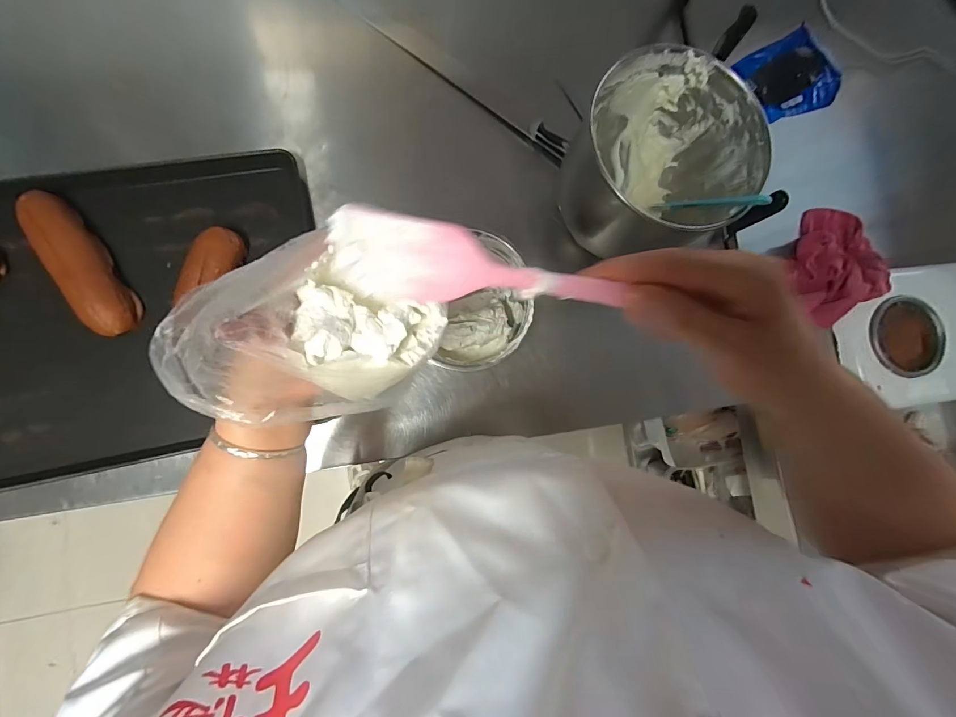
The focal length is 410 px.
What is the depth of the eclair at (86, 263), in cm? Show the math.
Edge pixels: (30, 190), (124, 333)
Physical span ≈ 22.0 cm
Apparent span = sqrt((124 - 30)^2 + (333 - 190)^2) = 171 px
Distance from the camera = focal length * physical span / apparent span = 410 * 22.0 / 171 = 52.7 cm
